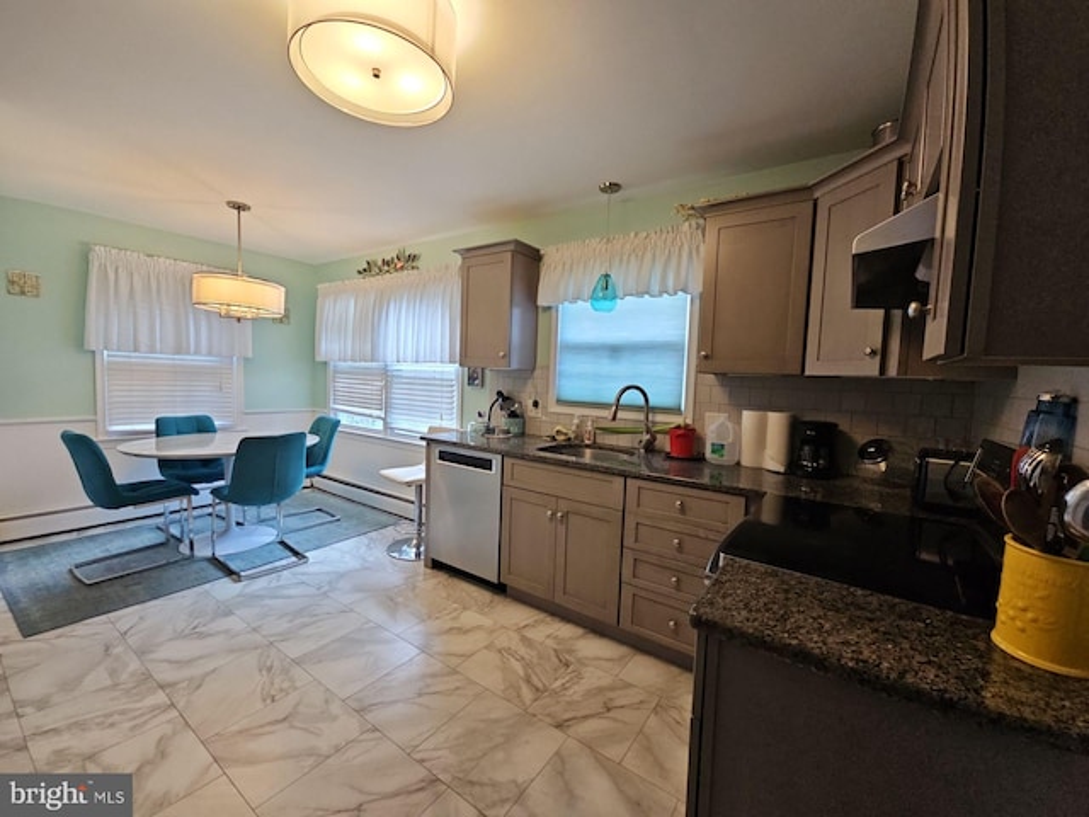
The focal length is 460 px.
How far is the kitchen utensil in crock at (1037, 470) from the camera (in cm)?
86.0
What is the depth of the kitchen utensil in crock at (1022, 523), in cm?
73.3
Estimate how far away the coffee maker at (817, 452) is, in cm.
213.9
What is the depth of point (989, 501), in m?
0.894
